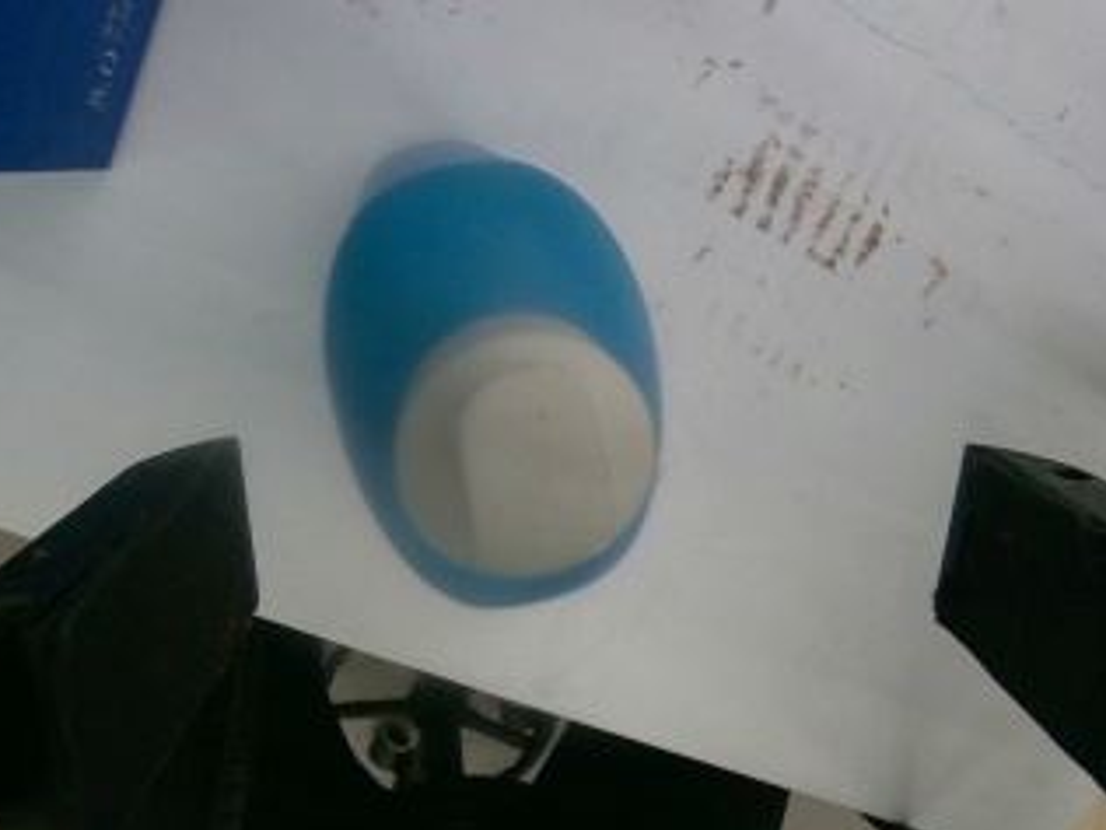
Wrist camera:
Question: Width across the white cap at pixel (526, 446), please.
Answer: 3.1 cm or so.

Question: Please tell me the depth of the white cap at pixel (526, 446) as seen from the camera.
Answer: 8.3 cm, roughly.

